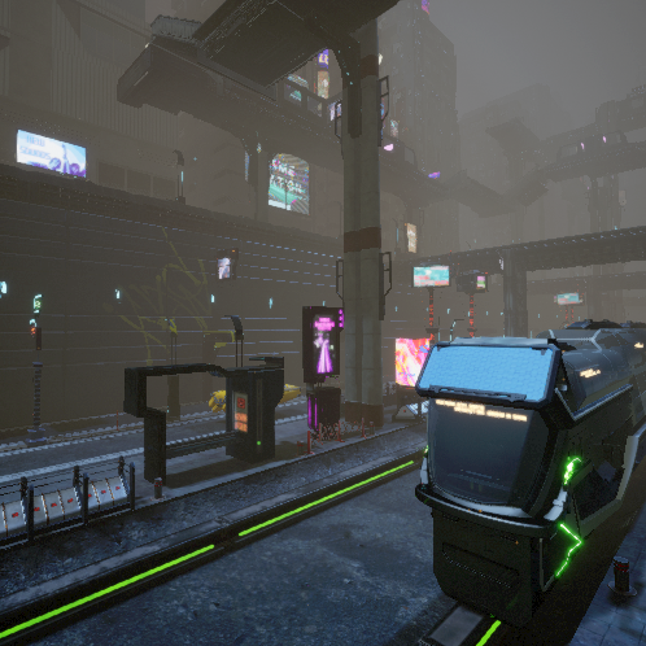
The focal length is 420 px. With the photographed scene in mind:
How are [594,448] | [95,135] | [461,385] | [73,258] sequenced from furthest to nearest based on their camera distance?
[95,135]
[73,258]
[594,448]
[461,385]

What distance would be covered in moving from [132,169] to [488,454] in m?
42.9

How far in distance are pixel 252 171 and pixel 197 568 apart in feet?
110

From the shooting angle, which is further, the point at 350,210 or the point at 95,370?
the point at 95,370

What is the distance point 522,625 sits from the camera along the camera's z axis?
7442 millimetres

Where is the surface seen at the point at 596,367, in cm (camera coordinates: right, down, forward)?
(656, 106, 1014)

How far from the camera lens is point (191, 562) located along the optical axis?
35.3ft

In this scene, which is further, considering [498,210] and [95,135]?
[498,210]

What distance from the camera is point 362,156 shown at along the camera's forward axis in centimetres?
2153

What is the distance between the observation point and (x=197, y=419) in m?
23.3

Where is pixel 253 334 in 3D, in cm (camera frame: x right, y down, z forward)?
(-548, 81, 3251)

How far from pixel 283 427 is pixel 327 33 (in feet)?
64.5

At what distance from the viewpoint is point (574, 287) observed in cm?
5966

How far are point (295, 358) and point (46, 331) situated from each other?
18443 mm

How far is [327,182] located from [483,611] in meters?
53.3

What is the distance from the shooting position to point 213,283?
30000 millimetres

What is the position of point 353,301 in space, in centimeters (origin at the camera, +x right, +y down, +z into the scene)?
(158, -117, 2188)

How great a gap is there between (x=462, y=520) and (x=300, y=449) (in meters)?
9.22

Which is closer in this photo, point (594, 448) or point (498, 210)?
point (594, 448)

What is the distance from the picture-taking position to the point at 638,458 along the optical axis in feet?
43.5

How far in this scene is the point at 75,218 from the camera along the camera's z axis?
2358cm

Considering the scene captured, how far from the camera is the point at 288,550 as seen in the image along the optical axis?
11679mm

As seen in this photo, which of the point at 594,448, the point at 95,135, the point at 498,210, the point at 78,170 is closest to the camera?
the point at 594,448
